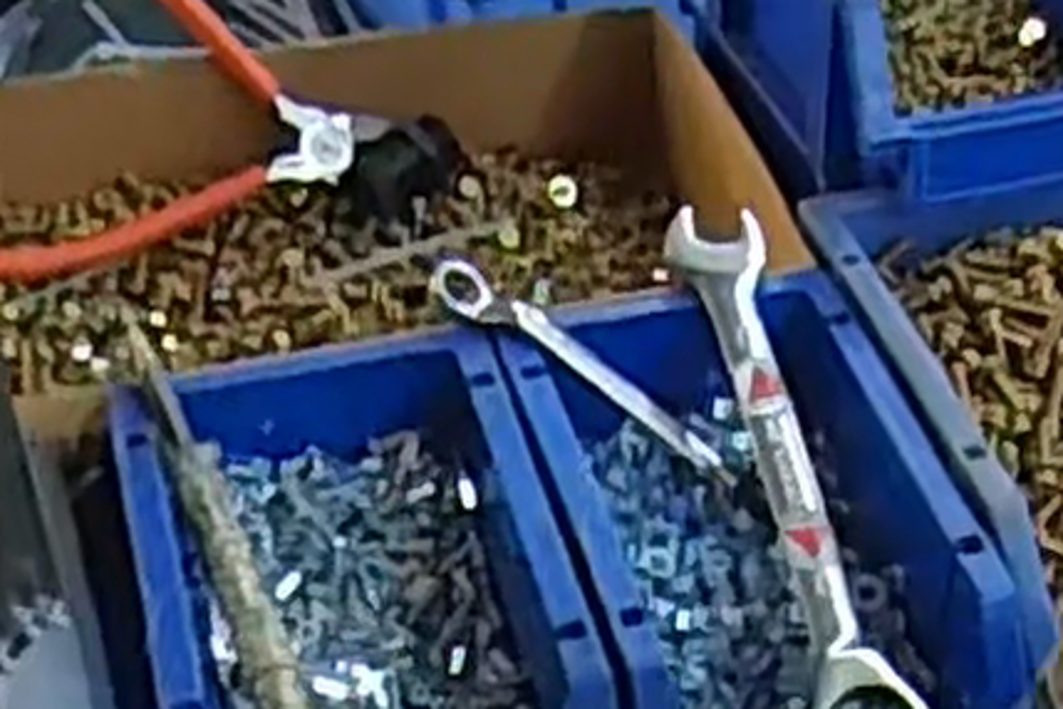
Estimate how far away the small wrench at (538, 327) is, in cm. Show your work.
Edges: (431, 270), (729, 464)
Actual size across the view ≈ 10.0 cm
Apparent size = √((729 - 431)² + (464 - 270)²) = 356 px
Focal length ≈ 1870 px
Distance from the camera = focal length · actual size / apparent size = 1870 · 10.0 / 356 = 52.5 cm
